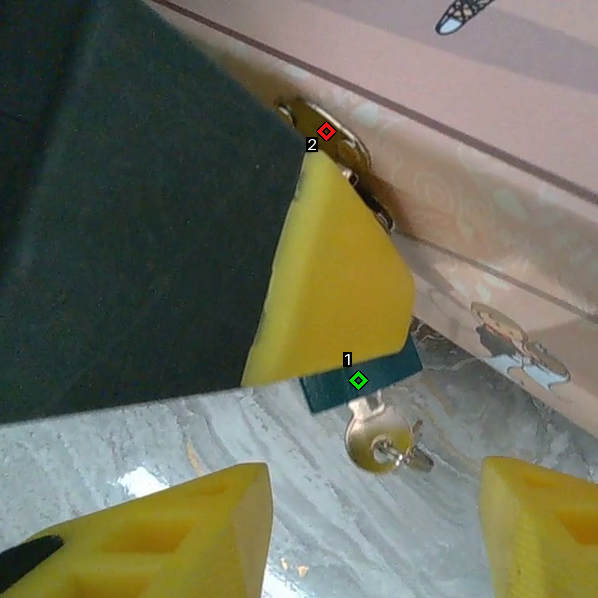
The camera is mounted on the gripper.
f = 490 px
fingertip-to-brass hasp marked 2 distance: 7 cm
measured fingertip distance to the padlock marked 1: 2 cm
